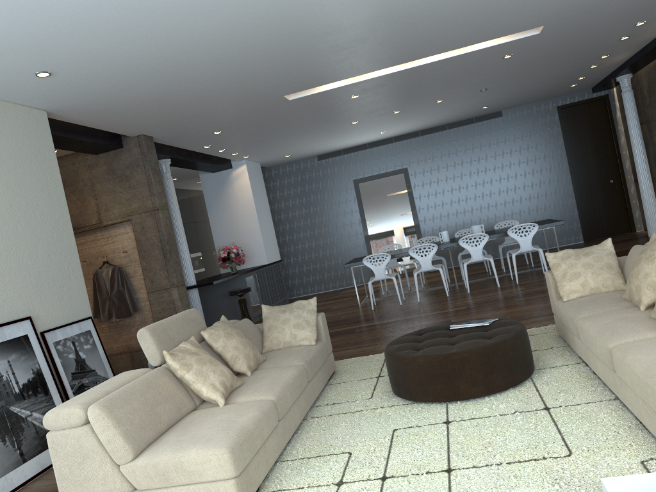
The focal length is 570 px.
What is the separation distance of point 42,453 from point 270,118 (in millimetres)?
5038

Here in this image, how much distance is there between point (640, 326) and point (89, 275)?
6572 millimetres

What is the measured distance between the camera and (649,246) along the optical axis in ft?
12.4

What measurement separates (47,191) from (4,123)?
2.24 feet

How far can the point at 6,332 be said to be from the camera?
437 cm

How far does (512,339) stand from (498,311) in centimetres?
281

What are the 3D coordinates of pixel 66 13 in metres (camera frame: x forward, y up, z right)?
(3.59, 1.47, -1.65)

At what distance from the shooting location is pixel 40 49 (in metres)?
4.04

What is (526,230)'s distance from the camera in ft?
26.6

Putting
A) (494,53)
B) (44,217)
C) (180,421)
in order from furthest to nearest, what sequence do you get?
(494,53) → (44,217) → (180,421)

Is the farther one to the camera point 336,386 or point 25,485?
point 336,386

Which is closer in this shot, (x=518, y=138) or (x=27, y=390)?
(x=27, y=390)

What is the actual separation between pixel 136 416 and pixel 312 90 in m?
4.91

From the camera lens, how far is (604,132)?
11.4m

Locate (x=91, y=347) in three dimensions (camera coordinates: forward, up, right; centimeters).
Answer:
(527, -94, -219)

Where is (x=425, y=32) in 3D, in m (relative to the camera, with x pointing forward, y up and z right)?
(5.54, 2.08, 0.95)

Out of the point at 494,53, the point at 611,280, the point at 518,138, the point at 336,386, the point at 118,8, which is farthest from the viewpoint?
the point at 518,138

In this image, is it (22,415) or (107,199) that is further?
(107,199)

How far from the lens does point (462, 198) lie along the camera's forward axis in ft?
39.3

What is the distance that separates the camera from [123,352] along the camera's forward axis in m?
7.49

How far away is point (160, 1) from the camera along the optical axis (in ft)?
12.1

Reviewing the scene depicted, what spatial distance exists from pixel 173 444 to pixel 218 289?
695cm

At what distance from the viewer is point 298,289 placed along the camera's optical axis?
12813 millimetres
